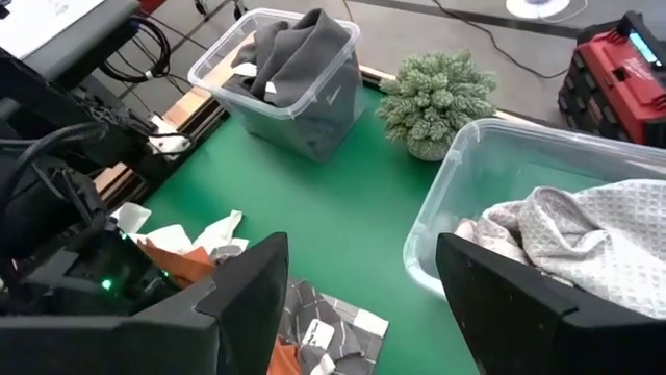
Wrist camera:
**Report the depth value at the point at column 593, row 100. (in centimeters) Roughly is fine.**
112

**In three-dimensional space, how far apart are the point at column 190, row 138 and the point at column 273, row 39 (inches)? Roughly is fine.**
12

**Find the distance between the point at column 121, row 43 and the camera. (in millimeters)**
817

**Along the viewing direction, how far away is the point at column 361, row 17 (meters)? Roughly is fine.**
2.22

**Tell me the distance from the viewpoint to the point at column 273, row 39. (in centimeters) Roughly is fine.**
49

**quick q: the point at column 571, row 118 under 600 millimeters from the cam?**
no

